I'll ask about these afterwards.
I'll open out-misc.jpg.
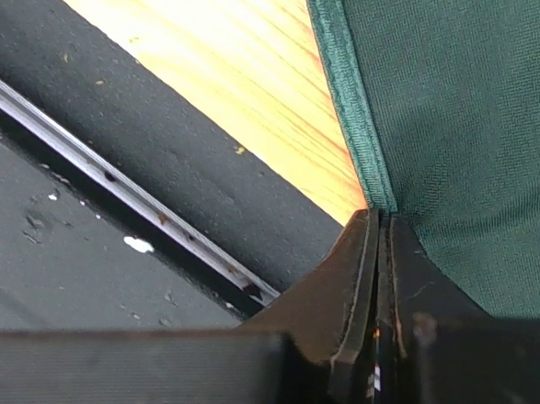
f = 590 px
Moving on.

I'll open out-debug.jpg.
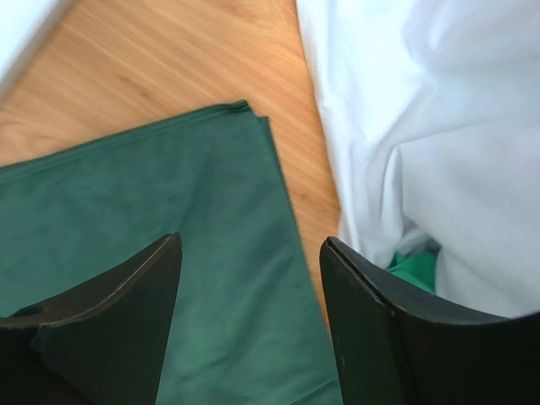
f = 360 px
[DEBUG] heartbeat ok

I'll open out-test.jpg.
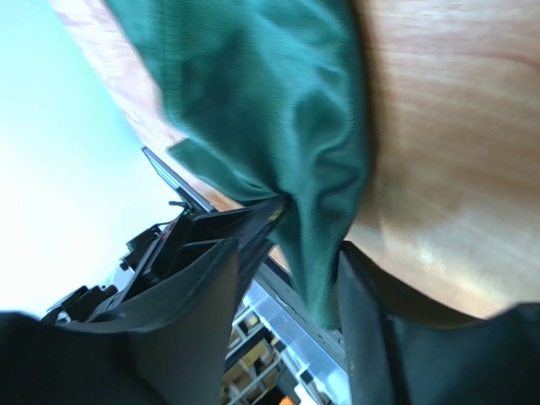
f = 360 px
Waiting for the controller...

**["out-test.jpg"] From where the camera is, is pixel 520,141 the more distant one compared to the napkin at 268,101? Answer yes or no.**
No

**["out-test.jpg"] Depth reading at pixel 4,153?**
About 67.8 centimeters

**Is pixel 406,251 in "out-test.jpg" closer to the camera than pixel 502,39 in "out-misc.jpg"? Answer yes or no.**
No

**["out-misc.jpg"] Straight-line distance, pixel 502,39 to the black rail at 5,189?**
About 13.3 centimeters

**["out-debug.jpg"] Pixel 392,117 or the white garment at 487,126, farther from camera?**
Pixel 392,117

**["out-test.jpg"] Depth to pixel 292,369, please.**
About 94.8 centimeters

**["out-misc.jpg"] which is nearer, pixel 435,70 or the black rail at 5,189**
Pixel 435,70

